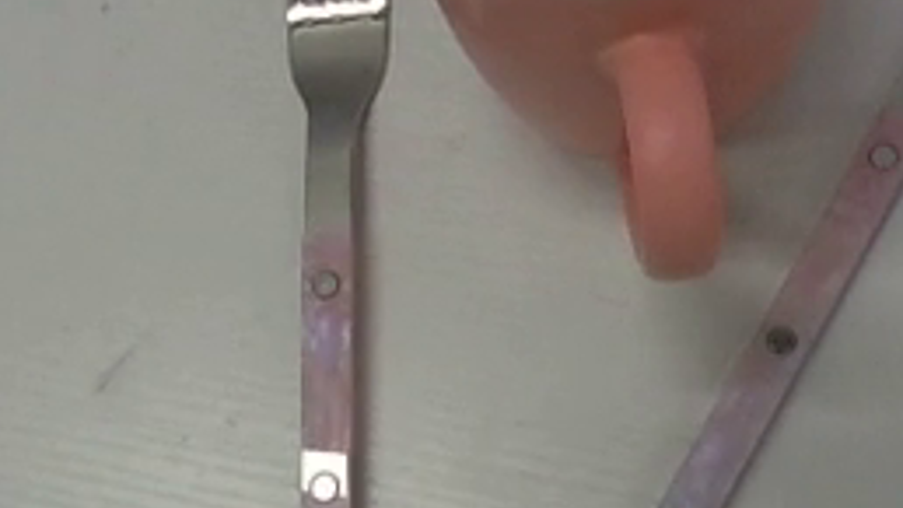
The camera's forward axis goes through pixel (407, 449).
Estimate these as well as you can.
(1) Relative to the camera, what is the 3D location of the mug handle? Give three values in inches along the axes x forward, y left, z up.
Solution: (8.6, -1.7, 1.6)
